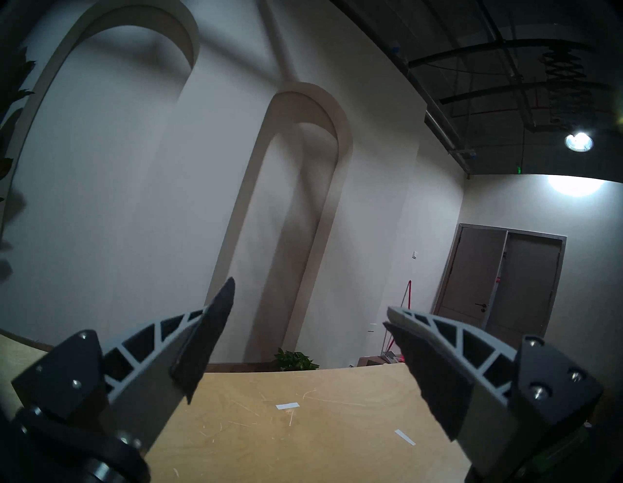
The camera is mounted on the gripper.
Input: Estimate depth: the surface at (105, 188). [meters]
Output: Approximately 1.17m
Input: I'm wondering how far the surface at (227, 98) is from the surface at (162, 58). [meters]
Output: Approximately 0.51m
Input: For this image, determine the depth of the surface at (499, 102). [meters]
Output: Approximately 3.15m
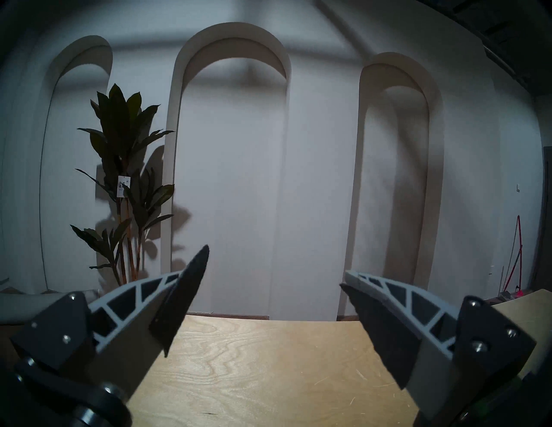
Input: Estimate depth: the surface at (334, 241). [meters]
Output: Approximately 1.47m
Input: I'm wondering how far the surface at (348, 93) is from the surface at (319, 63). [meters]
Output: Approximately 0.29m
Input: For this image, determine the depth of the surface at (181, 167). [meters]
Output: Approximately 1.52m
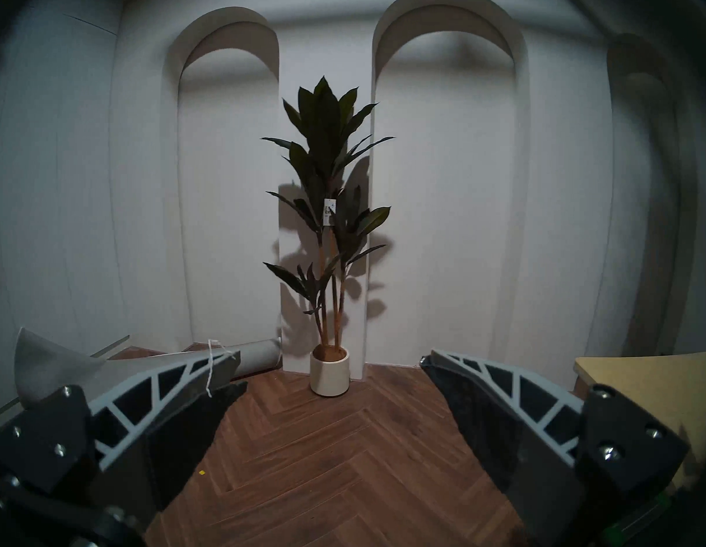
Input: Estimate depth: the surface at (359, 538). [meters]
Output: Approximately 0.76m
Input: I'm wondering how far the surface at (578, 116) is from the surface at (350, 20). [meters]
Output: Approximately 1.26m
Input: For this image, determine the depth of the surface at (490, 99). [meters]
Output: Approximately 1.45m
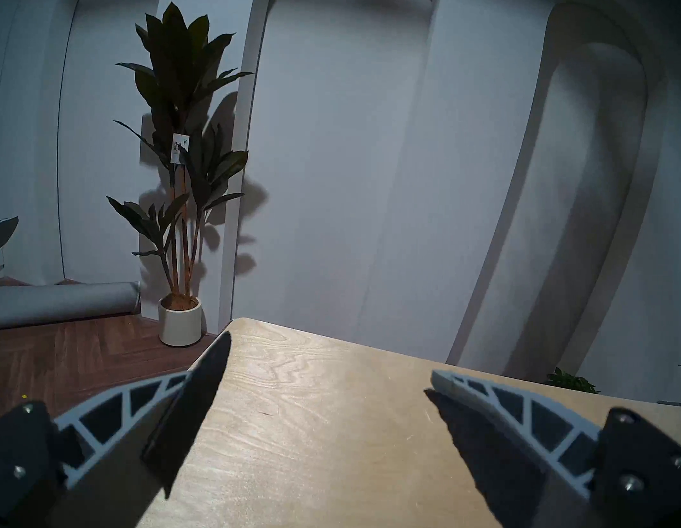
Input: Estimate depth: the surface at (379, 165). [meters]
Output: Approximately 1.59m
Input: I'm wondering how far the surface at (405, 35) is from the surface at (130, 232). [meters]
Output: Approximately 1.86m
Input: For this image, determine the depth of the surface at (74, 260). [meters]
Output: Approximately 1.87m
